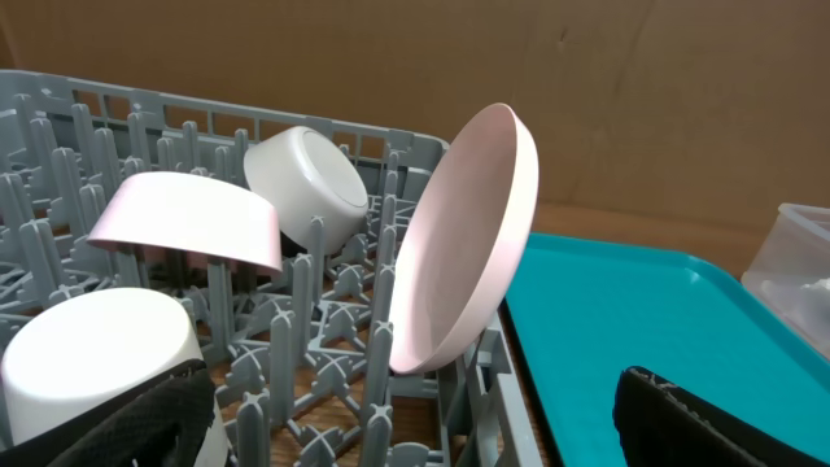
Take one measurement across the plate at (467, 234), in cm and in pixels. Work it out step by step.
Real size ≈ 16.3 cm
Edges: (409, 373), (517, 117)
Apparent size = √((517 - 409)² + (373 - 117)²) = 278 px
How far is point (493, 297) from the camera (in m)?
0.200
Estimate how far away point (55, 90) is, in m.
0.452
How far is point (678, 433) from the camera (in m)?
0.074
